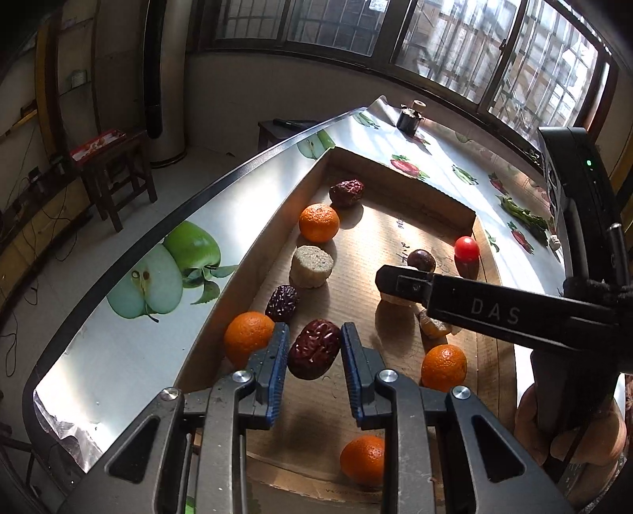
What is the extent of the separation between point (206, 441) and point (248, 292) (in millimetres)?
108

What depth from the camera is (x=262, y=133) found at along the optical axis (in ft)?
3.511

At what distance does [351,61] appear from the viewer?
1011 mm

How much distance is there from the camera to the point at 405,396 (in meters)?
0.066

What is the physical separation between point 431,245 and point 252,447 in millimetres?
243

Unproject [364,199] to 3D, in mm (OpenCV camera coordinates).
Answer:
(55, -75, 262)

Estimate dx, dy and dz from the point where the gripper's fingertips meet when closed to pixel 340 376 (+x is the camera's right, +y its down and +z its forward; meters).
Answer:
(0.016, 0.034, 0.009)

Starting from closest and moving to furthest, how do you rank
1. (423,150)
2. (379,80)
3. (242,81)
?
1. (423,150)
2. (379,80)
3. (242,81)

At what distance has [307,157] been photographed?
27.4cm

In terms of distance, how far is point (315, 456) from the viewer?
0.350ft

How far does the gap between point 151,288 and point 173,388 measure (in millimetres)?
93

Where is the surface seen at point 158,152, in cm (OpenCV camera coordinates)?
(-113.1, -82.4, 134.7)

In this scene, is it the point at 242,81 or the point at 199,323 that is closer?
the point at 199,323

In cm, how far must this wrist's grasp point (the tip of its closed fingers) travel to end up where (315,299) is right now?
4.2

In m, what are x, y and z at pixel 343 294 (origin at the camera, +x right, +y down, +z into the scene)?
(0.021, 0.021, 0.178)

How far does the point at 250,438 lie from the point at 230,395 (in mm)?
66

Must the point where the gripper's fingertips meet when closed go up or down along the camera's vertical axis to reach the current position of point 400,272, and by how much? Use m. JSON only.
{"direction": "up", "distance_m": 0.031}

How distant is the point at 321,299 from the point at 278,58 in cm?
151.3

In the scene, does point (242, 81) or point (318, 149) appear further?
point (242, 81)

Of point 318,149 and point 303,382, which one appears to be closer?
point 303,382

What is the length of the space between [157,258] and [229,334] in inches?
3.23

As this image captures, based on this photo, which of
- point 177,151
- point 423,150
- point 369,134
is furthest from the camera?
point 177,151

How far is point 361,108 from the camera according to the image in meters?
0.559

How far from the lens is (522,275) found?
0.874ft

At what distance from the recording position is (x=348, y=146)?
0.355 meters

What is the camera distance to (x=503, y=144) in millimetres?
871

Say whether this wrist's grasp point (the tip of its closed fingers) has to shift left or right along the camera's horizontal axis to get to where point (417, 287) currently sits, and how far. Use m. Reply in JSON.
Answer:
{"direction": "right", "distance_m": 0.058}
